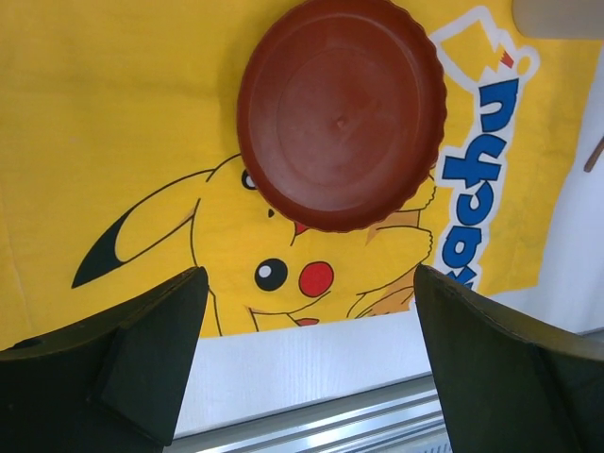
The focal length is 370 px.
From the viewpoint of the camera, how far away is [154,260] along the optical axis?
0.284m

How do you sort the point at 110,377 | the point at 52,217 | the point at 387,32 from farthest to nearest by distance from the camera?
the point at 387,32 > the point at 52,217 > the point at 110,377

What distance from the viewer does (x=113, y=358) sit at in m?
0.080

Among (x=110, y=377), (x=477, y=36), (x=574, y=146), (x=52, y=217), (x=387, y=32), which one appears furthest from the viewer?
(x=574, y=146)

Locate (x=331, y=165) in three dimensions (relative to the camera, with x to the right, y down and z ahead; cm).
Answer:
(2.0, -5.0, 30.1)

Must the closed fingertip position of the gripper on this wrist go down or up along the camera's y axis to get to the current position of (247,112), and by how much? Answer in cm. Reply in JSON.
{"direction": "up", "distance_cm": 10.0}

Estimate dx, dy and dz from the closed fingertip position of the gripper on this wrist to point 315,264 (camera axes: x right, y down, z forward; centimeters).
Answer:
(0.7, 1.4, 18.1)

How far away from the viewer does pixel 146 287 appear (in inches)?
11.38

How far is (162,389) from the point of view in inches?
4.17

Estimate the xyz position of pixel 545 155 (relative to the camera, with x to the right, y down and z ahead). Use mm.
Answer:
(247, -74, 377)

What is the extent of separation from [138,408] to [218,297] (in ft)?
0.727

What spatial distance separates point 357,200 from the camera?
1.038 ft

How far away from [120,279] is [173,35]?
0.589ft

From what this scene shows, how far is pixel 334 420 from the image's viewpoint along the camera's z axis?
16.40 inches

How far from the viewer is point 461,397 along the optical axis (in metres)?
0.102

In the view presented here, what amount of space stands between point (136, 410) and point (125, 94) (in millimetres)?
214

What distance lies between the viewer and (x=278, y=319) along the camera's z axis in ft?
1.108

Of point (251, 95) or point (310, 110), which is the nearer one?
point (251, 95)

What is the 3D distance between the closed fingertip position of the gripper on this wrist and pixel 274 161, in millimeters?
152

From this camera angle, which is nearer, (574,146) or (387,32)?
(387,32)

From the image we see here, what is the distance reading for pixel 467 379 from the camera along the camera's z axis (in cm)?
9.8

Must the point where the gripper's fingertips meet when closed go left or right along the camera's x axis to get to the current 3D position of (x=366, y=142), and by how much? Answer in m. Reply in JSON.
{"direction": "right", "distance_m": 0.048}

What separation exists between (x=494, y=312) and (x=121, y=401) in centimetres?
9.3

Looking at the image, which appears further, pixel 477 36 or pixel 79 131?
pixel 477 36

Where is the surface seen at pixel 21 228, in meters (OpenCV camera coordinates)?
(-0.194, 0.001, 0.247)

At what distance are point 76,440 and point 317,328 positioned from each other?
11.76 inches
